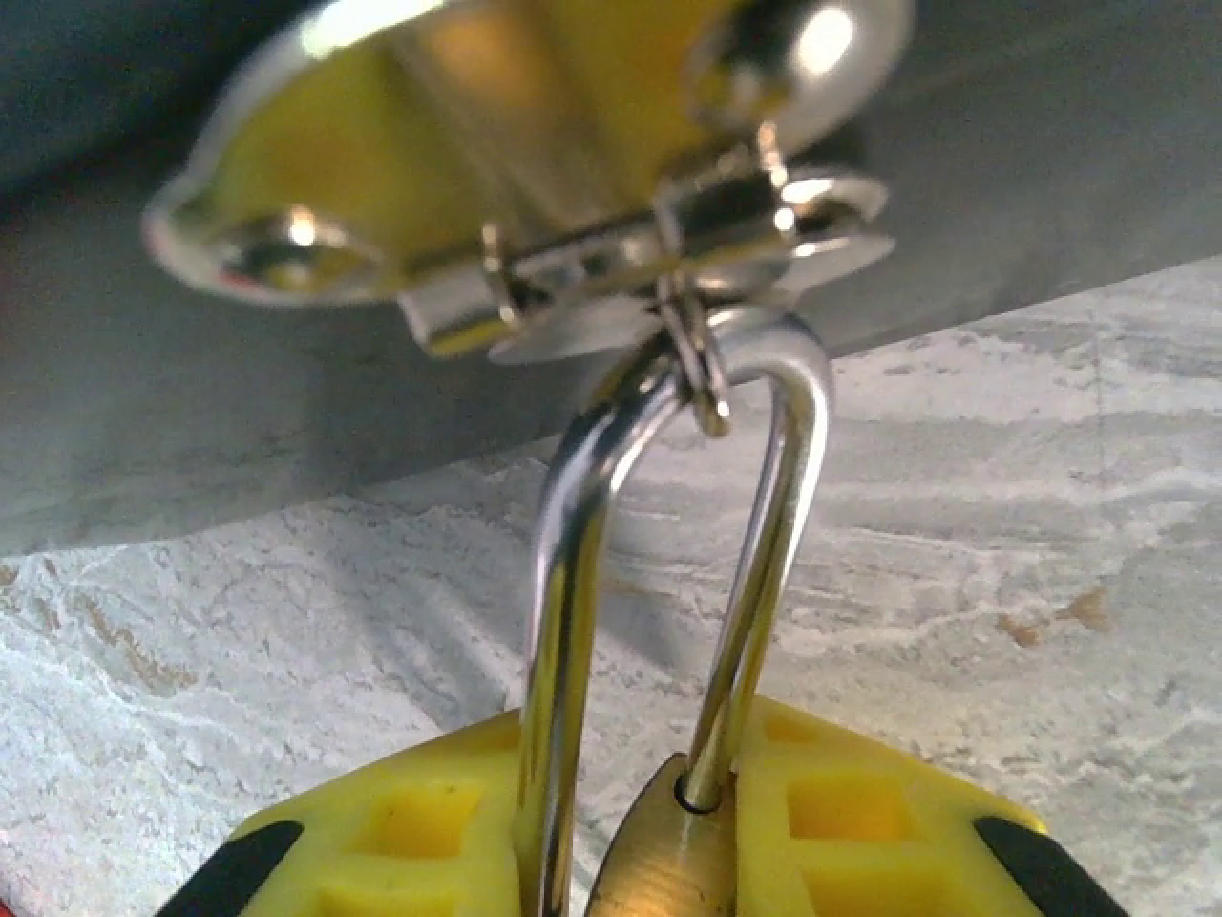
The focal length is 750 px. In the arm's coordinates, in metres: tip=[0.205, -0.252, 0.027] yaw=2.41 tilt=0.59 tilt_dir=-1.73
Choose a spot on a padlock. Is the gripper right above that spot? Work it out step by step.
Padlock: pixel (659, 883)
Where the gripper would land: (662, 712)
Offset right in the picture ≈ 0.009 m
Offset up in the picture ≈ -0.007 m
Picture right, in the arm's axes = (cos(yaw), sin(yaw)) = (cos(2.41), sin(2.41)) = (-0.744, 0.668)
Picture up, in the arm's axes = (-sin(yaw), cos(yaw)) = (-0.668, -0.744)
Move = offset right * picture right + offset up * picture up = 0.009 * (-0.744, 0.668) + (-0.007) * (-0.668, -0.744) = (-0.002, 0.011) m
New position = tip + move = (0.205, -0.252) + (-0.002, 0.011) = (0.203, -0.241) m
Distance to move = sqrt((-0.002)^2 + 0.011^2) = 0.011 m
Lined up (within 0.02 m)? 0.011 < 0.02, so yes
